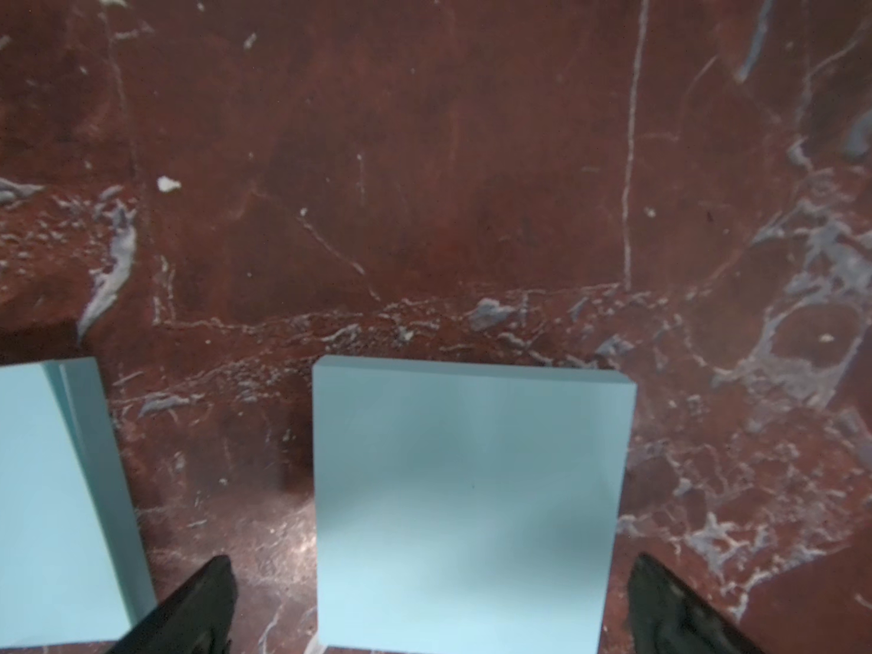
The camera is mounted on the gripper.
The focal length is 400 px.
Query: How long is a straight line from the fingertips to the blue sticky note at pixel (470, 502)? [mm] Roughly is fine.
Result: 18 mm
